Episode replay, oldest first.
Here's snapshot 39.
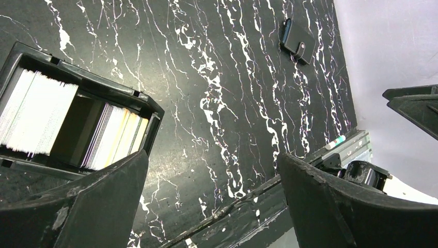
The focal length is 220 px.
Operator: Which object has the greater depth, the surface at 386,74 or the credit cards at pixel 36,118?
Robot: the surface at 386,74
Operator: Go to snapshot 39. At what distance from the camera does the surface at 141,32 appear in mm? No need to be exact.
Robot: about 358 mm
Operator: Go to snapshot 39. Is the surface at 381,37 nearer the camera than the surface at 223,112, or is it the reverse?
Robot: the surface at 223,112
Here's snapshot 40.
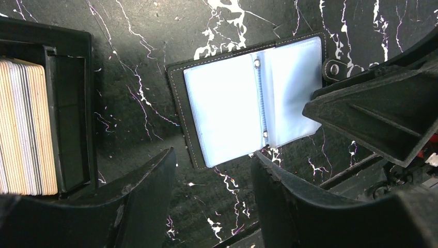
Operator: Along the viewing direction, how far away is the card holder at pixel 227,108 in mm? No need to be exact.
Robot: about 203 mm
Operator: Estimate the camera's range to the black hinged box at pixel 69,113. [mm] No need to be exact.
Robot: about 140 mm
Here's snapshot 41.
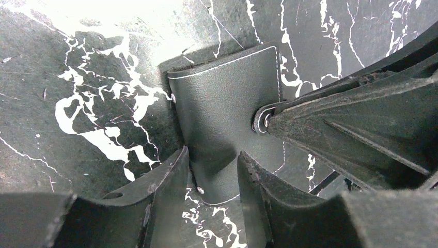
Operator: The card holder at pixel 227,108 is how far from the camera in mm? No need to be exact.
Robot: about 138 mm
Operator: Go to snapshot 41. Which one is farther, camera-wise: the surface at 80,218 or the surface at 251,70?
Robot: the surface at 251,70
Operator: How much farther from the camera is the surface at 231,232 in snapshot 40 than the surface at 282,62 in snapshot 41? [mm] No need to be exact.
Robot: 101 mm
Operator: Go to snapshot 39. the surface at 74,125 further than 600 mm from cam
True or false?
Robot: false
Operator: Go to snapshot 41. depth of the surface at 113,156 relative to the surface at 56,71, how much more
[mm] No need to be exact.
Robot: about 29 mm
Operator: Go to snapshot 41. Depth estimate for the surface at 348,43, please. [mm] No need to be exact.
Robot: about 195 mm
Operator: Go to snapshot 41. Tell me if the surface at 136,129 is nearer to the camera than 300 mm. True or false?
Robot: true
